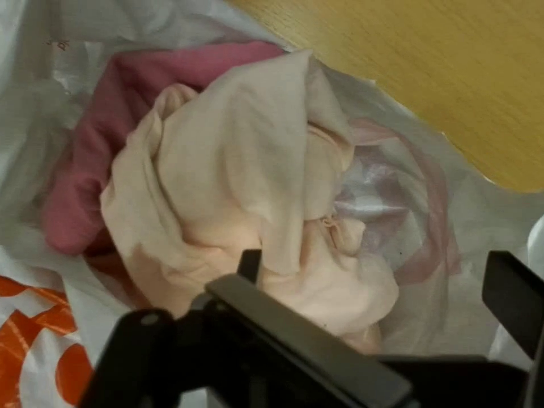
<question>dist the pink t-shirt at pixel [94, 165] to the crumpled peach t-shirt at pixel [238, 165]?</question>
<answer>0.082 m</answer>
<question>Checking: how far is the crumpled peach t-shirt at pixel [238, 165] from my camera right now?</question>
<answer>0.222 m</answer>
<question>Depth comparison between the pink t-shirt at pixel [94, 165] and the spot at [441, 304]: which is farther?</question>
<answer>the spot at [441, 304]</answer>
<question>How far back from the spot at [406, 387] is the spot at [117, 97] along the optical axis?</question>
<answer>0.172 m</answer>
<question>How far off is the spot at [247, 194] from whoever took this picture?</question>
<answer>0.223 m</answer>
